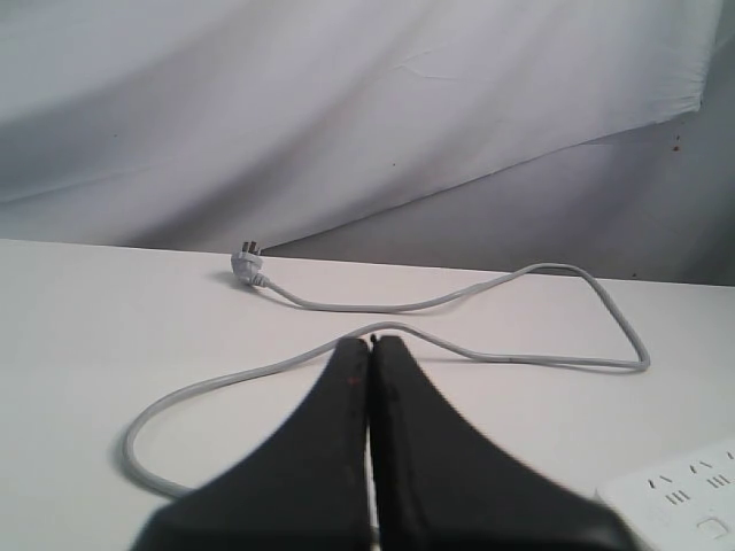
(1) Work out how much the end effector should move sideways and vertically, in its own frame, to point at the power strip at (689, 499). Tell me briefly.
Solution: Move 20.9 cm right and 21.1 cm down.
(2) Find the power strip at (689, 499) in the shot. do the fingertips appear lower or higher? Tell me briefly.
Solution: The fingertips are higher in the shot.
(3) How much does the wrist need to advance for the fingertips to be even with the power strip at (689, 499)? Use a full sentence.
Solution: For the fingertips to be even with the power strip at (689, 499), the arm must advance 19.0 cm.
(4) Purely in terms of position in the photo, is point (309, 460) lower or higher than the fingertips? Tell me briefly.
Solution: Point (309, 460) is lower in the photo.
